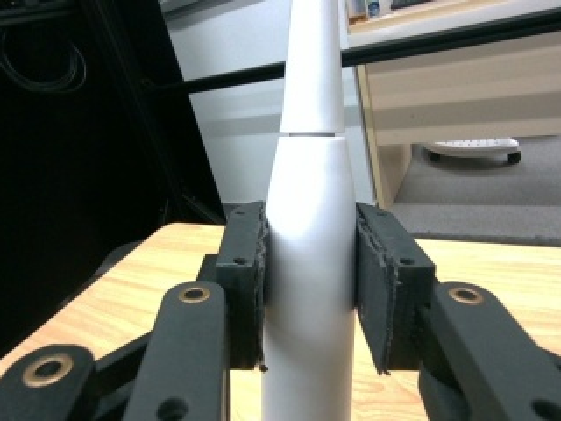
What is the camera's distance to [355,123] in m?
1.389

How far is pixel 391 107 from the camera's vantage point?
130.6cm

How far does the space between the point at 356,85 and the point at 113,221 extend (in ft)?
3.275

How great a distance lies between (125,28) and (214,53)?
33.6 centimetres

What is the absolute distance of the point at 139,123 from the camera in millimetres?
1320

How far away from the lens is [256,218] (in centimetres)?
9.6

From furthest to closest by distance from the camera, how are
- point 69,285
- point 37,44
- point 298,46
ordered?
point 69,285 → point 37,44 → point 298,46

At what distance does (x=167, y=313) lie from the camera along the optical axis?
2.57 inches

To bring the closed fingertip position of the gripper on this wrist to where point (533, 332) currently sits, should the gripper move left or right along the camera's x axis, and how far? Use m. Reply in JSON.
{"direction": "right", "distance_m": 0.179}

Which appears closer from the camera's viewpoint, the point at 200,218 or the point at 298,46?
the point at 298,46

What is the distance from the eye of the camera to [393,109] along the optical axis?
1306 millimetres

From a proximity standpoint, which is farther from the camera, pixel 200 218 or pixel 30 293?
pixel 200 218

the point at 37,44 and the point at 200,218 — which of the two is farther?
the point at 200,218

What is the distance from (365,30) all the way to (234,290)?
1.256 meters

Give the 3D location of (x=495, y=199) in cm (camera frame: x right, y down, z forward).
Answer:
(83.5, -4.4, 148.2)

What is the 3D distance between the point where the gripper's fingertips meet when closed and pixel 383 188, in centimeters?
145.8

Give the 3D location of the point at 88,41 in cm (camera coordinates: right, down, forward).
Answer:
(-64.2, -56.6, 125.7)

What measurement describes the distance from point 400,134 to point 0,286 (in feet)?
4.414

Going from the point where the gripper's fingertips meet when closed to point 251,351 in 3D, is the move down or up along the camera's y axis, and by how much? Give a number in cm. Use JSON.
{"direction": "down", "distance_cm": 2.1}

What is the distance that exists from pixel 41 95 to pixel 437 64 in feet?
3.997

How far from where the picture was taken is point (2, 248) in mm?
1069

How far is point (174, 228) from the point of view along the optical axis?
57.0 cm

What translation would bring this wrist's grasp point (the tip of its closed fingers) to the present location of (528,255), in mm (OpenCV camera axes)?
(219, 32, 236)

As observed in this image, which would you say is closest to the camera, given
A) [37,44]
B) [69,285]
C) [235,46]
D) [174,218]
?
[37,44]

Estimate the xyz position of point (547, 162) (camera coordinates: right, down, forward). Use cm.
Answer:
(113.8, -20.5, 162.2)

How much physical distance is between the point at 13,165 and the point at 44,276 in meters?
0.351

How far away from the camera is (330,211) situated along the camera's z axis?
0.094 m
